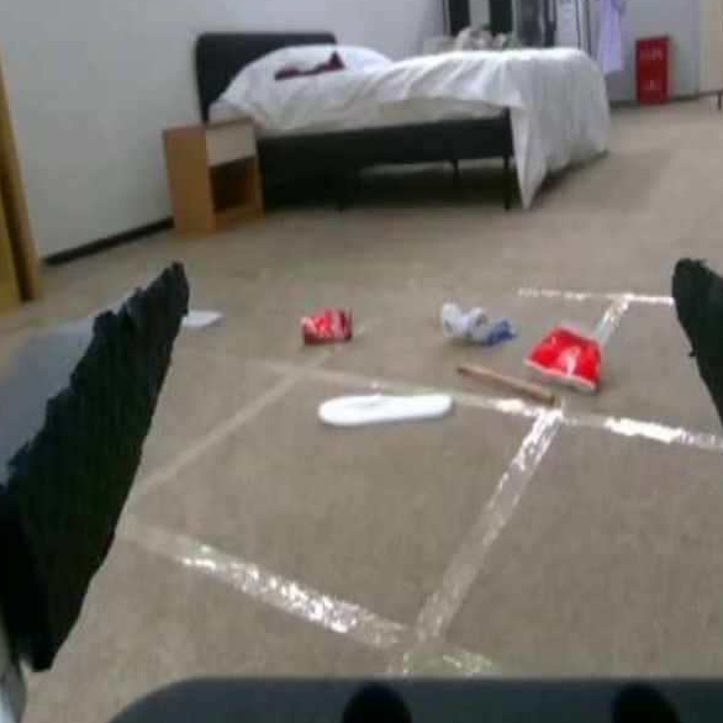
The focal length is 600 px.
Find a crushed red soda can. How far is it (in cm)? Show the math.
Position in the image: (328, 326)
Opposite edges: (301, 326), (352, 326)
Size in the image = 352 - 301 = 51 px
True size: about 13.6 cm
Depth = focal length * true size / size in the image = 600 * 13.6 / 51 = 160.0 cm
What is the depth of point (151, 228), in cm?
342.1
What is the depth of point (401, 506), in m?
0.944
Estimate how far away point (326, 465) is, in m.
1.082
